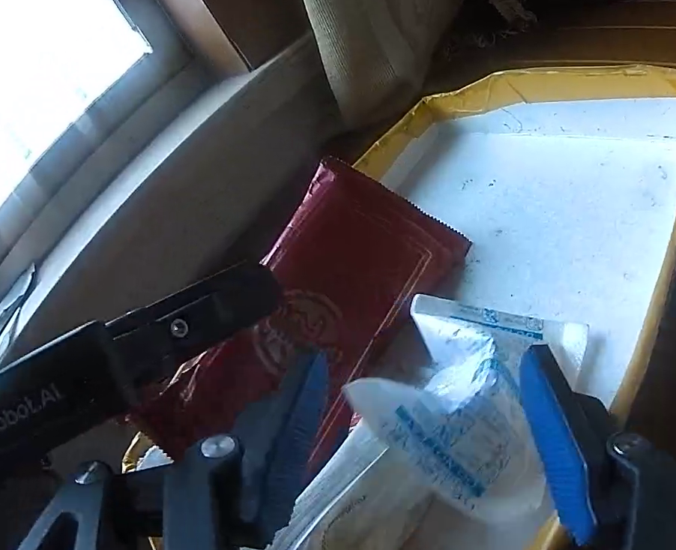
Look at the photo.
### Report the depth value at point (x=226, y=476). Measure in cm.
8 centimeters

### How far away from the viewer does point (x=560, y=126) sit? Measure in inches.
9 inches

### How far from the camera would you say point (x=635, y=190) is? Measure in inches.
7 inches

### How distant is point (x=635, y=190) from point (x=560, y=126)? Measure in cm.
7 centimeters

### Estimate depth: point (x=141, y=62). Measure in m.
0.40 meters

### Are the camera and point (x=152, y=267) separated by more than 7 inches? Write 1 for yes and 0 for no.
1

